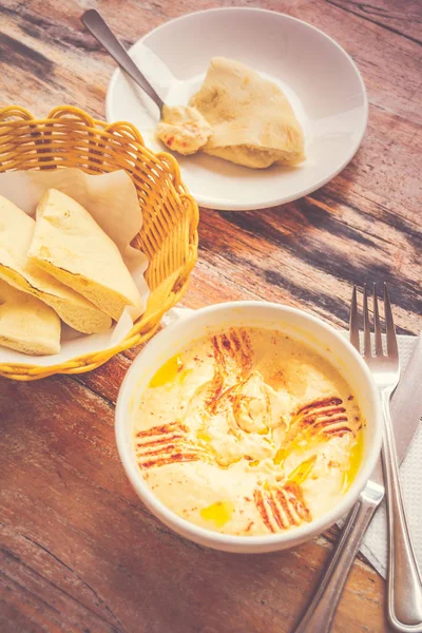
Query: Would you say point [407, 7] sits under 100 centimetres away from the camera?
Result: yep
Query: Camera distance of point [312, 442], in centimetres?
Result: 45.6
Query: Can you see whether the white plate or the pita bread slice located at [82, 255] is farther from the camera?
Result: white plate
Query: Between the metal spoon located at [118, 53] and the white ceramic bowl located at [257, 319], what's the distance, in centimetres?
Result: 27.2
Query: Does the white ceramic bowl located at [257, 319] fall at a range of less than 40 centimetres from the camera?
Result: nope
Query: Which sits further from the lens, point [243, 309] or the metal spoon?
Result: metal spoon
